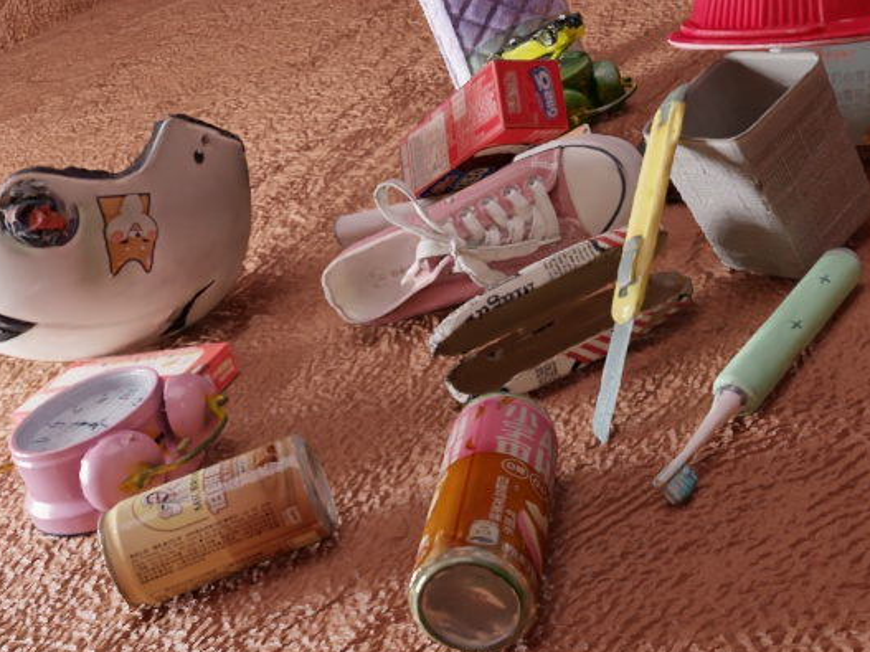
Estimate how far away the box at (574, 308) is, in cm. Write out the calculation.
Edges: (452, 399), (679, 272)
True span ≈ 15.7 cm
Apparent span = sqrt((679 - 452)^2 + (399 - 272)^2) = 260 px
Focal length ≈ 1510 px
Depth = focal length * true span / apparent span = 1510 * 15.7 / 260 = 91.2 cm
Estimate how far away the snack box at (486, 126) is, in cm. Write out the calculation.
Edges: (401, 152), (562, 83)
True span ≈ 13.5 cm
Apparent span = sqrt((562 - 401)^2 + (152 - 83)^2) = 175 px
Depth = focal length * true span / apparent span = 1510 * 13.5 / 175 = 116.5 cm
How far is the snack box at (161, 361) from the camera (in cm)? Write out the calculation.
Edges: (20, 404), (238, 371)
True span ≈ 15.7 cm
Apparent span = sqrt((238 - 20)^2 + (404 - 371)^2) = 220 px
Depth = focal length * true span / apparent span = 1510 * 15.7 / 220 = 107.8 cm
